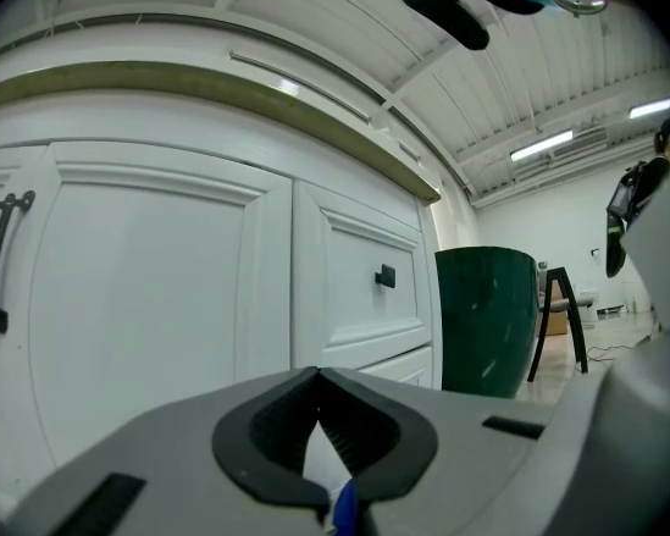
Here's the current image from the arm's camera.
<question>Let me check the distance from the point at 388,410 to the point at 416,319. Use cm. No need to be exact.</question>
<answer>Around 29 cm</answer>
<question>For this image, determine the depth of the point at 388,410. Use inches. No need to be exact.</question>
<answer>Around 2 in</answer>
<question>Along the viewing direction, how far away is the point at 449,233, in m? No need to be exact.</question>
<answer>Around 2.43 m</answer>
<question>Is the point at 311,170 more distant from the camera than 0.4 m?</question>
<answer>No</answer>
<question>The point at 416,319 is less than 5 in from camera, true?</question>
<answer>No</answer>
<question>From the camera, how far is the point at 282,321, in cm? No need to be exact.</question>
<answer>Around 16 cm</answer>
